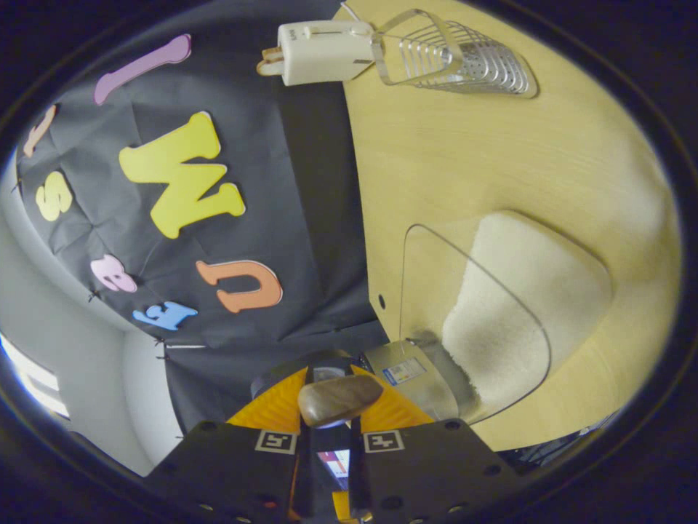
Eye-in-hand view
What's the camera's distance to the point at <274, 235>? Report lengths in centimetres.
73.4
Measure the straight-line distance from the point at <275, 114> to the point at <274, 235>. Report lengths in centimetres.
42.3
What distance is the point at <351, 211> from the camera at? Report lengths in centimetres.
76.7
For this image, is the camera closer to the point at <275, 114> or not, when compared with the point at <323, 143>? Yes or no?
Yes
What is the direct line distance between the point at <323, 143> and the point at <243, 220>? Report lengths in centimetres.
34.5
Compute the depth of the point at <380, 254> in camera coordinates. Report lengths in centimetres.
72.3
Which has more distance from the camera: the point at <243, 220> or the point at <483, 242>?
point at <243, 220>
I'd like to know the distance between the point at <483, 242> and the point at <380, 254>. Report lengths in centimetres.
47.3
